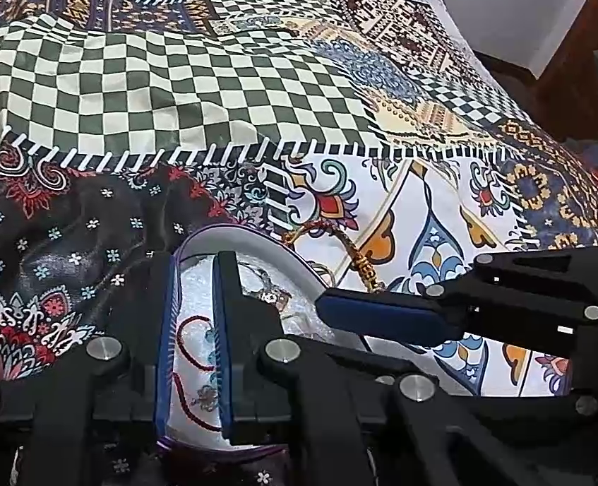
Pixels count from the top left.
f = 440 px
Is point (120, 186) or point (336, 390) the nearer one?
point (336, 390)
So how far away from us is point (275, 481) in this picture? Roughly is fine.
17 cm
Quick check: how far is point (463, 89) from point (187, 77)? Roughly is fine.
41 cm
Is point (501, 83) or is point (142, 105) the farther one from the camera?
point (501, 83)
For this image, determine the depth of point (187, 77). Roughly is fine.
25 cm
